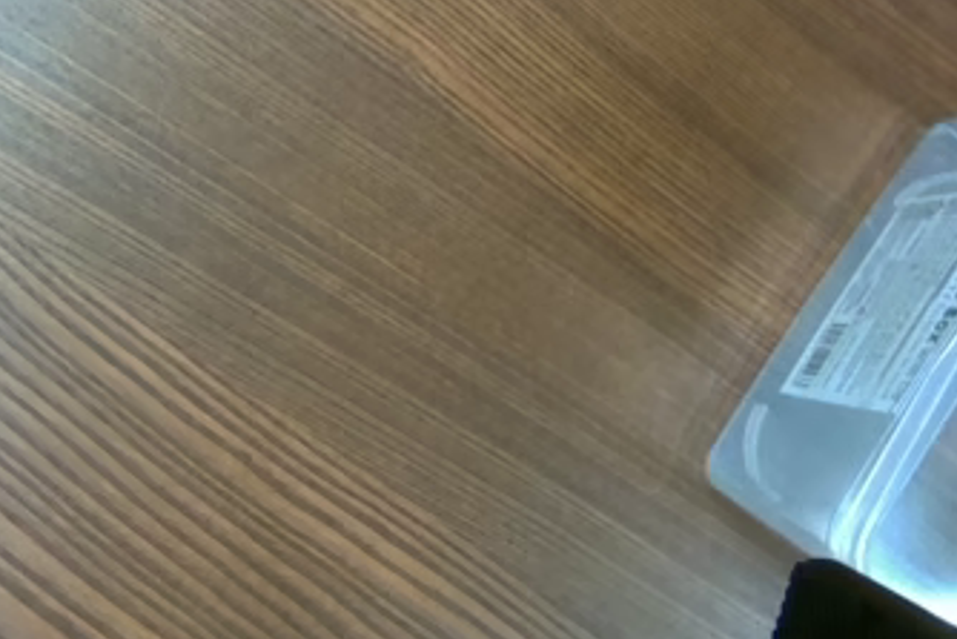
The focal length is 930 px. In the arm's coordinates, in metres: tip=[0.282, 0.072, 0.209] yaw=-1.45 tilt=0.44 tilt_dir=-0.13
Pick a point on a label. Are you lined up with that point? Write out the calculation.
Label: pixel (952, 230)
Spot straight below the gripper: (261, 355)
Error right in the picture ~ 0.205 m
Error up in the picture ~ 0.044 m
Picture right, in the arm's axes = (cos(yaw), sin(yaw)) = (cos(-1.45), sin(-1.45)) = (0.121, -0.993)
Picture up, in the arm's axes = (-sin(yaw), cos(yaw)) = (0.993, 0.121)
Move = error right * picture right + error up * picture up = 0.205 * (0.121, -0.993) + 0.044 * (0.993, 0.121) = (0.068, -0.198) m
Goal = tip + move = (0.282, 0.072) + (0.068, -0.198) = (0.350, -0.126) m
Length of the move = sqrt(0.068**2 + (-0.198)**2) = 0.209 m
Lined up (within 0.02 m)? 0.209 >= 0.02, so no
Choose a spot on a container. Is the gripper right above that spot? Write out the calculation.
Container: pixel (889, 454)
Spot straight below the gripper: (261, 355)
Error right in the picture ~ 0.151 m
Error up in the picture ~ -0.013 m
Picture right, in the arm's axes = (cos(yaw), sin(yaw)) = (cos(-1.45), sin(-1.45)) = (0.121, -0.993)
Picture up, in the arm's axes = (-sin(yaw), cos(yaw)) = (0.993, 0.121)
Move = error right * picture right + error up * picture up = 0.151 * (0.121, -0.993) + (-0.013) * (0.993, 0.121) = (0.005, -0.152) m
Goal = tip + move = (0.282, 0.072) + (0.005, -0.152) = (0.287, -0.080) m
Length of the move = sqrt(0.005**2 + (-0.152)**2) = 0.152 m
Lined up (within 0.02 m)? 0.152 >= 0.02, so no
